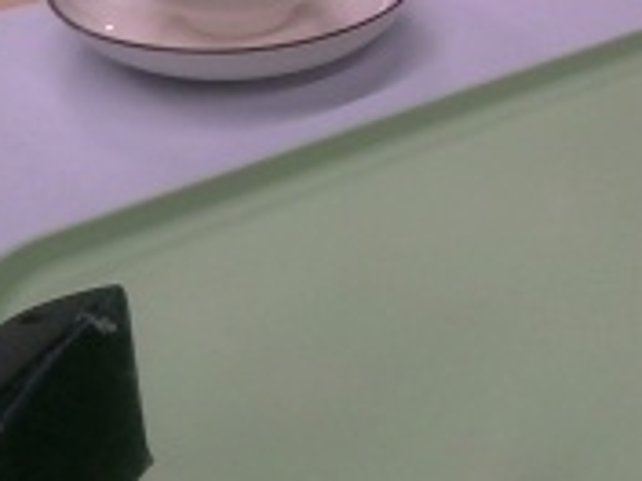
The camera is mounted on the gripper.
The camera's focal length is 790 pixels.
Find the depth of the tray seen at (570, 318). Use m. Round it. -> 0.25 m
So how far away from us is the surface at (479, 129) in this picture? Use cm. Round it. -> 34 cm
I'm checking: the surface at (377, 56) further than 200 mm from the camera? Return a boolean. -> true
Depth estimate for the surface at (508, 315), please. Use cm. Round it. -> 26 cm
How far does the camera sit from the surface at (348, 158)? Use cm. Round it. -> 33 cm
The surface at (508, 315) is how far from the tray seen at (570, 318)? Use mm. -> 21 mm
